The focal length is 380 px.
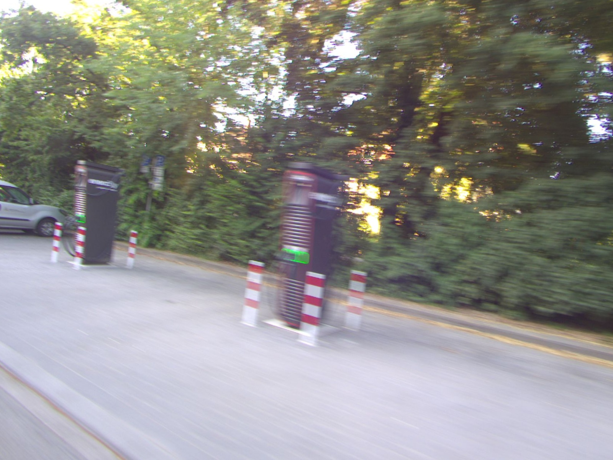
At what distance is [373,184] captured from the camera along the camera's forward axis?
9308mm

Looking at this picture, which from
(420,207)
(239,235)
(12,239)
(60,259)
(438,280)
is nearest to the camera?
(438,280)

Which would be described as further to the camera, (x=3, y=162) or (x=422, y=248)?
(x=3, y=162)

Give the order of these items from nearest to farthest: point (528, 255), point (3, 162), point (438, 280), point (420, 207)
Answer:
point (528, 255), point (438, 280), point (420, 207), point (3, 162)

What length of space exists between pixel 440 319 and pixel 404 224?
4.01 meters

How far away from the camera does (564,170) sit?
706 centimetres

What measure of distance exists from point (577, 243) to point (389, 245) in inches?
156

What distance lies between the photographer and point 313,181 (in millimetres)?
5481

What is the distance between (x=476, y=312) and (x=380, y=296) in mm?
2113

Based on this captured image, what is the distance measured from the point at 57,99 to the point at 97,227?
11.7m

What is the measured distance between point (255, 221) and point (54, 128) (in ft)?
41.4

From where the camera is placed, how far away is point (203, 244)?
503 inches

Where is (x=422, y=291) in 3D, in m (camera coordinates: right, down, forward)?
(2.61, 1.35, 8.34)

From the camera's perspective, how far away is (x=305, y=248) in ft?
17.8

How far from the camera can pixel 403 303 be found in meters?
8.15

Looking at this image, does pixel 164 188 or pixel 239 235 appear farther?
pixel 164 188

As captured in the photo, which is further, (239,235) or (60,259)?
(239,235)

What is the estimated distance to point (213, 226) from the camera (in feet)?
40.6

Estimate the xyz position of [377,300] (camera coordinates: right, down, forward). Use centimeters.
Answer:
(156, 149, 817)

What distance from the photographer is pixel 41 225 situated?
14.4 metres

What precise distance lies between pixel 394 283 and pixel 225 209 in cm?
565

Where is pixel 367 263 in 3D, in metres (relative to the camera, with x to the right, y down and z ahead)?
(1.49, 0.79, 9.06)

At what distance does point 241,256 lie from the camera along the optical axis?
11.5m
